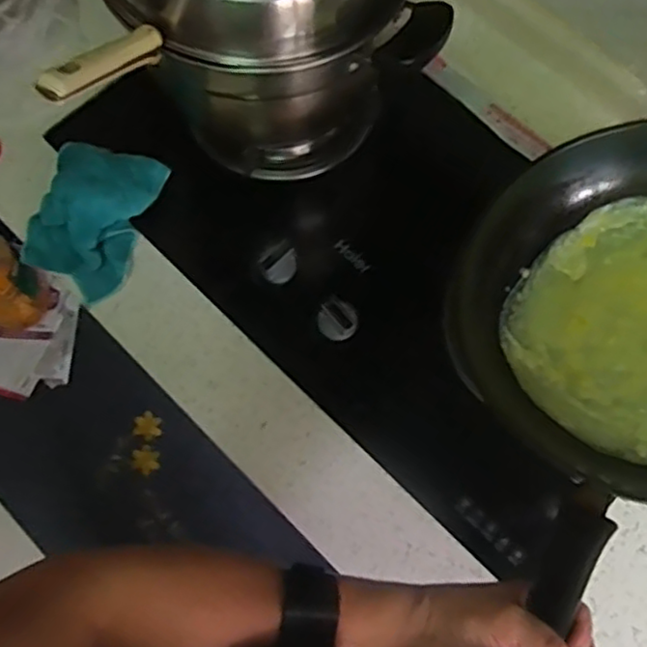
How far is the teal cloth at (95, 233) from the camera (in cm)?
71.7
